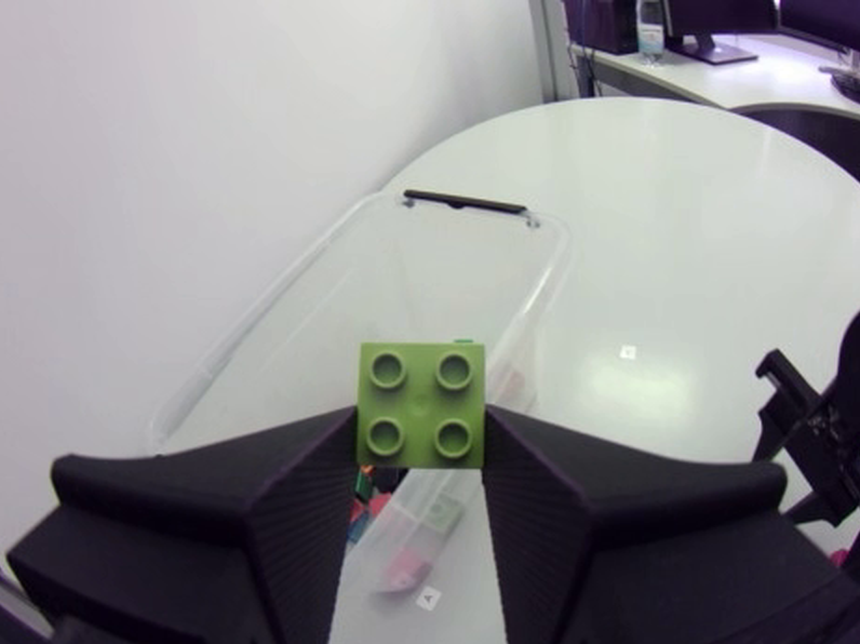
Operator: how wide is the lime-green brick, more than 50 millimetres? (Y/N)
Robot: N
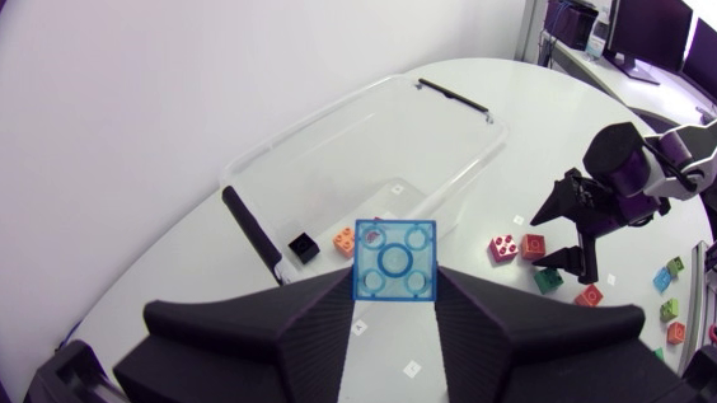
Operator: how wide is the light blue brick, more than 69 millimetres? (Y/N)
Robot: N
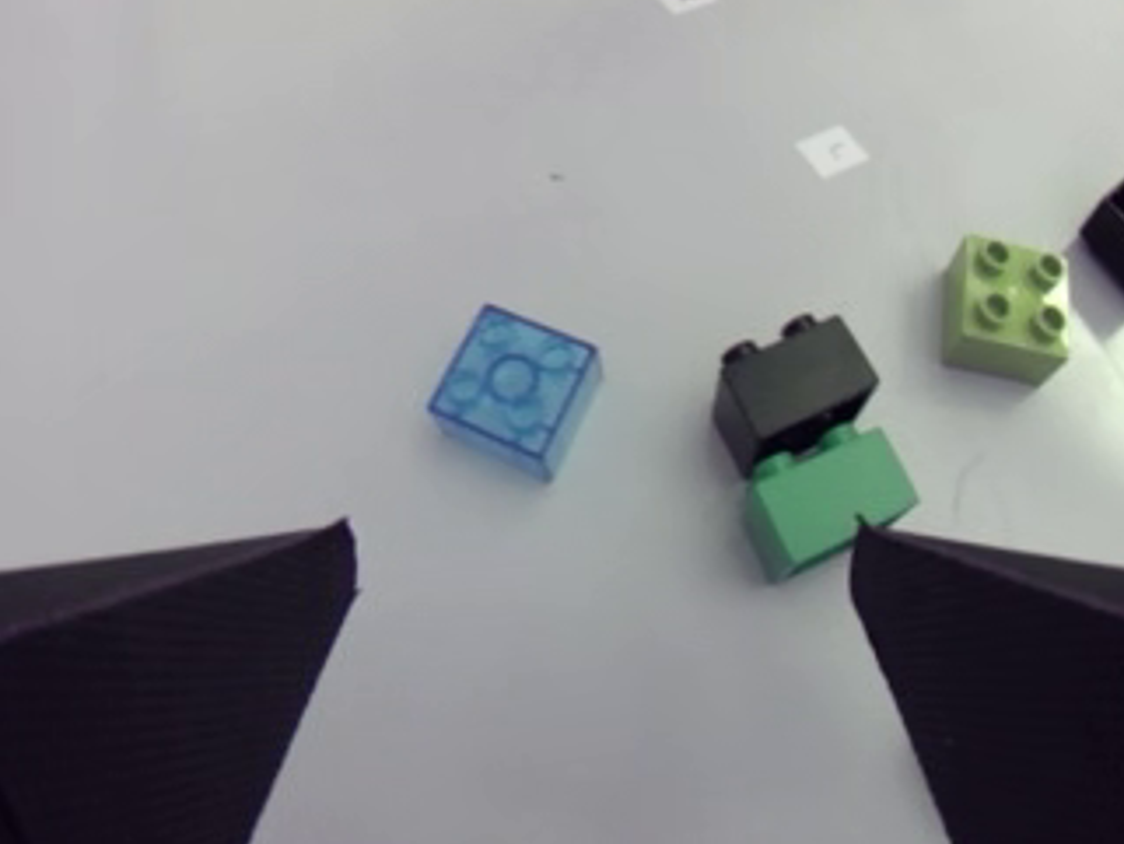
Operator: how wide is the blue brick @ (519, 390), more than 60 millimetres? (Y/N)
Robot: N
